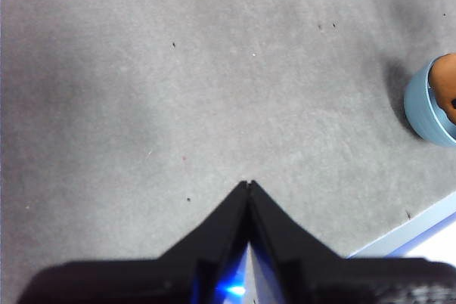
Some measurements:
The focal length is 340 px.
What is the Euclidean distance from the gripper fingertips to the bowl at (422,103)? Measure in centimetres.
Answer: Roughly 35.9 cm.
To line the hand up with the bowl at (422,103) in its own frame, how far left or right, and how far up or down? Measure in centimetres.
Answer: Right by 20.7 cm, then down by 5.1 cm.
